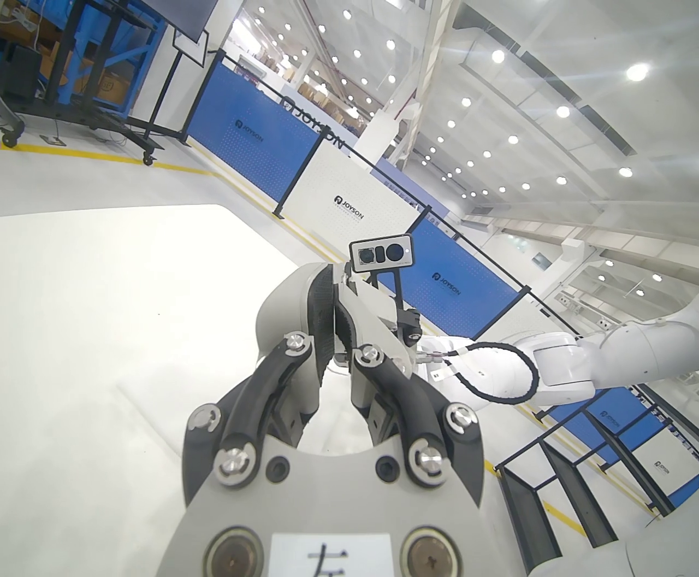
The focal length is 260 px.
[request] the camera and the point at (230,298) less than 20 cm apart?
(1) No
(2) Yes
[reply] (1) No
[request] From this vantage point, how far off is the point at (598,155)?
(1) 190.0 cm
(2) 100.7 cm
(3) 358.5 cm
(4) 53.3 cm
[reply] (3) 358.5 cm
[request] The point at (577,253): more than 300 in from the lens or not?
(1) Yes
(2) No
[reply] (2) No
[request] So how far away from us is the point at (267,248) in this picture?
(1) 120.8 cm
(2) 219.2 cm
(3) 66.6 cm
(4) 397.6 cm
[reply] (3) 66.6 cm
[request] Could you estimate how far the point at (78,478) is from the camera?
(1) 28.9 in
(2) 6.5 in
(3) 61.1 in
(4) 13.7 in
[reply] (2) 6.5 in
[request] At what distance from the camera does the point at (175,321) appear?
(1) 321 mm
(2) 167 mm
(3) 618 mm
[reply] (1) 321 mm
